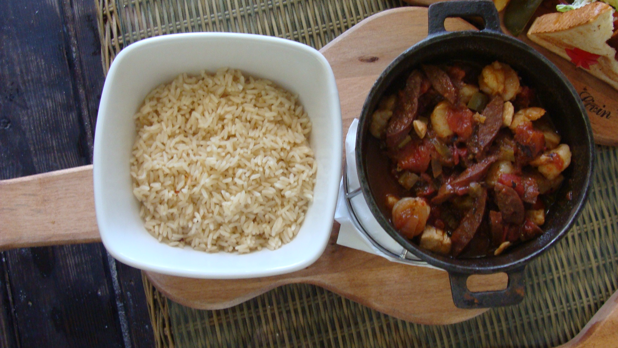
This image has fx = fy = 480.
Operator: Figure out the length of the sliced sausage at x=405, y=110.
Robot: 1.9 inches
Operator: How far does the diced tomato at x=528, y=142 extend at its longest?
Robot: 0.9 inches
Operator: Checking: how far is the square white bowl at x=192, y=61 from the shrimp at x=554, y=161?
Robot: 9.1 inches
